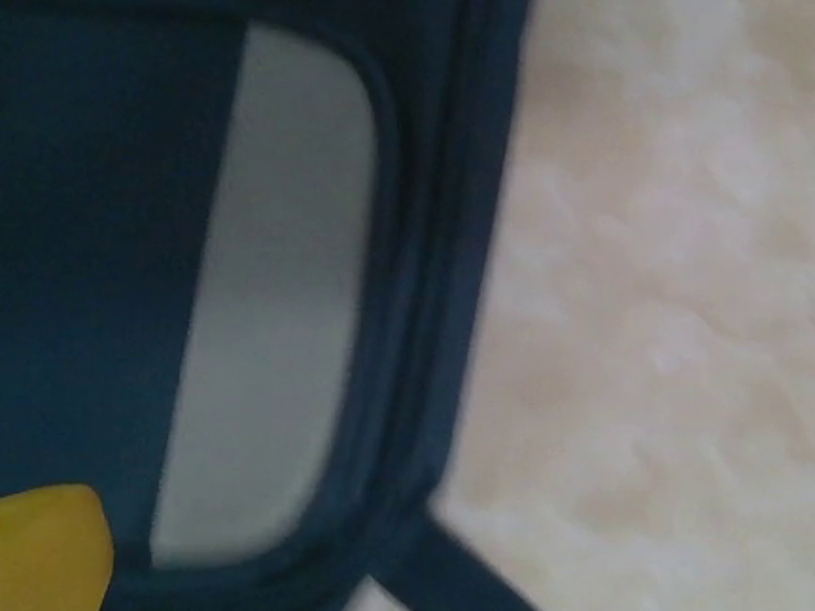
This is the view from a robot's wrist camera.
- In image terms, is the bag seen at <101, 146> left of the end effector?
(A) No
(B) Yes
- (B) Yes
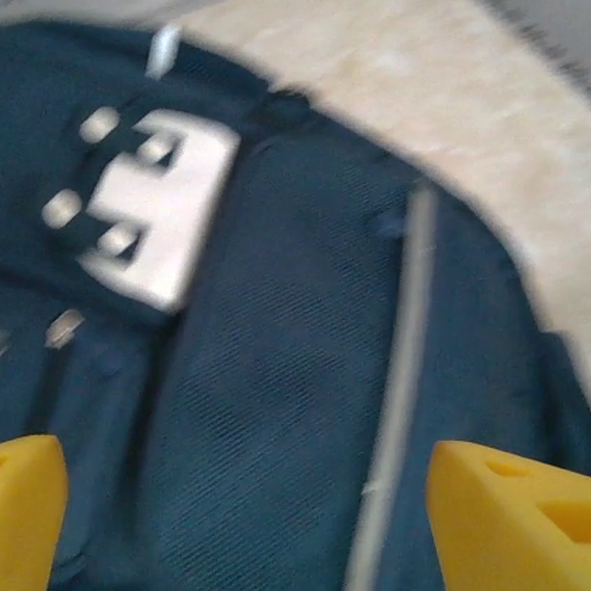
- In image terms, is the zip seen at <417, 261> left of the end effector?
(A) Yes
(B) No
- (B) No
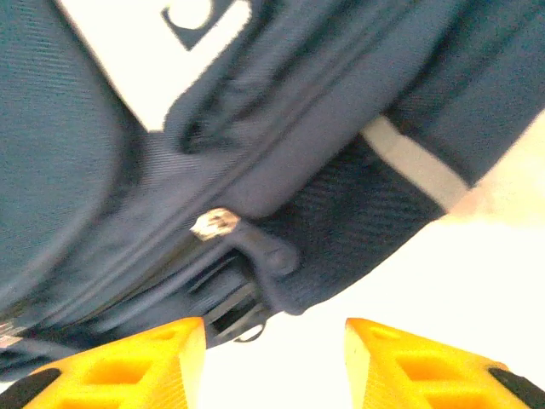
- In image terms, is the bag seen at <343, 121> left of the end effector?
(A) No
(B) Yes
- (A) No
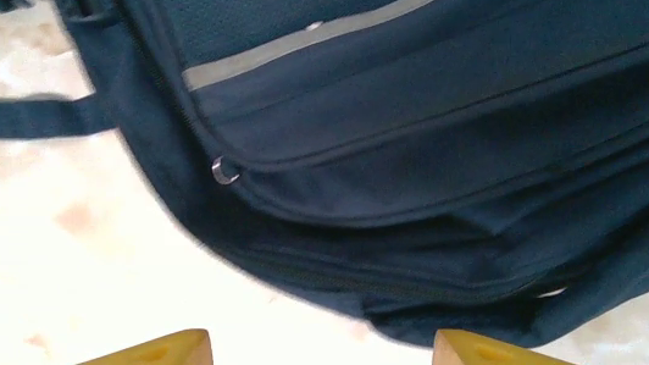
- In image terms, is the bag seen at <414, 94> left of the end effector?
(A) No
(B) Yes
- (A) No
